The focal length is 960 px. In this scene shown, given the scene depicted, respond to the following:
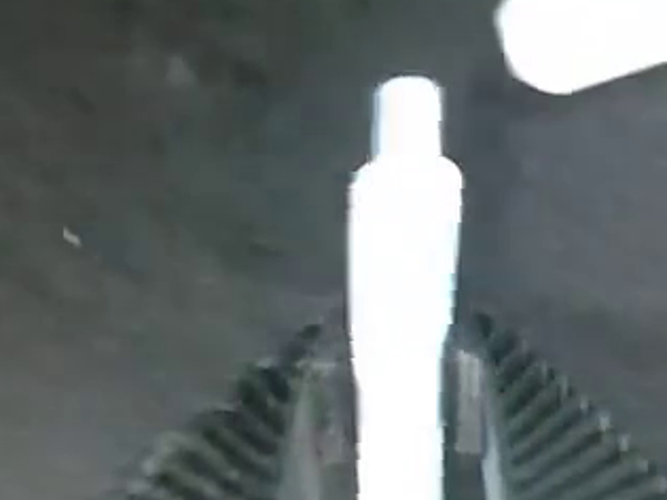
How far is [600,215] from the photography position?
0.400ft

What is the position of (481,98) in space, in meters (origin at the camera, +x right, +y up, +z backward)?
(0.018, 0.019, -0.117)

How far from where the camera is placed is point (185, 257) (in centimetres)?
13.1

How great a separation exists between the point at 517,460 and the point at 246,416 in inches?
1.20

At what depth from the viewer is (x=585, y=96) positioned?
0.115 meters

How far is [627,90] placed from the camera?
11.5 centimetres

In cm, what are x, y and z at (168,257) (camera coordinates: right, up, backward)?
(-2.2, -0.1, -13.1)

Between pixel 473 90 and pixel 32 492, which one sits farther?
pixel 32 492

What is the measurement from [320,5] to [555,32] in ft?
0.093

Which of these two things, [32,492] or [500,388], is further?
[32,492]

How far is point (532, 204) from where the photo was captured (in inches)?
4.81

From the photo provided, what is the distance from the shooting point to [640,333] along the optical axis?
0.129 metres

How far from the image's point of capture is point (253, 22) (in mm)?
115

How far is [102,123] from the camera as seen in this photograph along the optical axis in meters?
0.122

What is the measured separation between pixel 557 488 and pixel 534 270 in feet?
0.119
